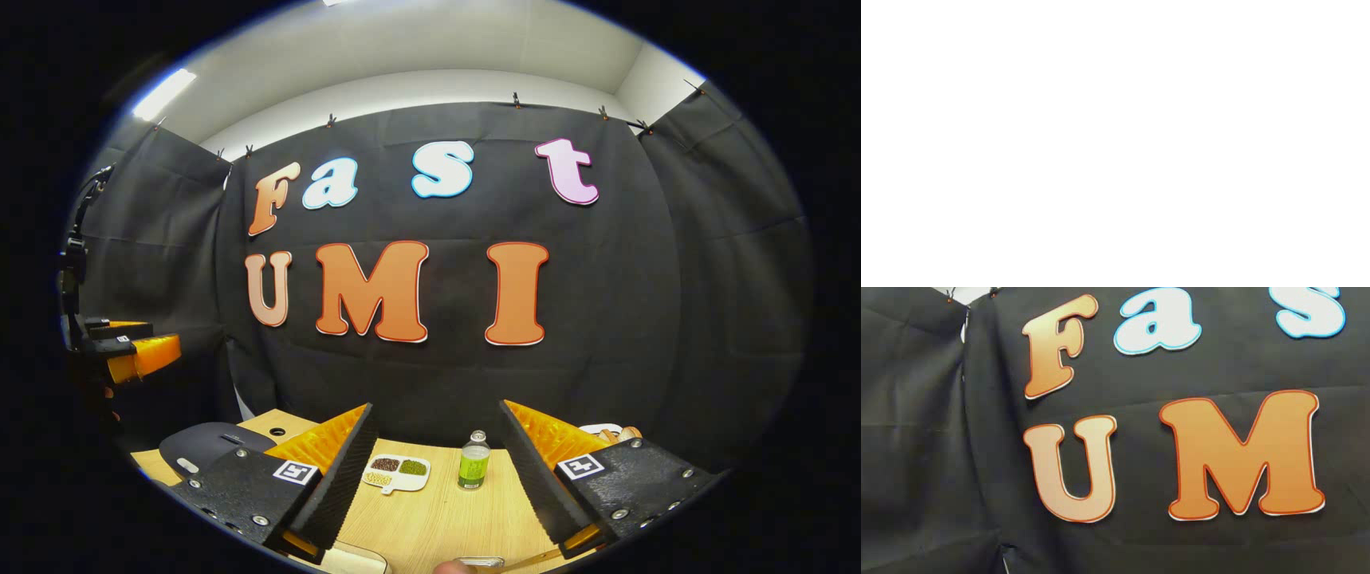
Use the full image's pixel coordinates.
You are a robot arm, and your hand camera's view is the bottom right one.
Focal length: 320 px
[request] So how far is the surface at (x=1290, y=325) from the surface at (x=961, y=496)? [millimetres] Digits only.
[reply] 1116
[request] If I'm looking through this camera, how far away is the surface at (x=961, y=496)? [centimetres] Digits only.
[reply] 92.4
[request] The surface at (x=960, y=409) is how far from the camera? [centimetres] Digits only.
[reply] 104.0
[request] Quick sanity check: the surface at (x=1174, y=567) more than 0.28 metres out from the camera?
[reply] yes
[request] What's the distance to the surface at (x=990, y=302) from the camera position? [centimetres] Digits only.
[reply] 115.0
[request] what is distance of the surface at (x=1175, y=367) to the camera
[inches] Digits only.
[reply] 29.0
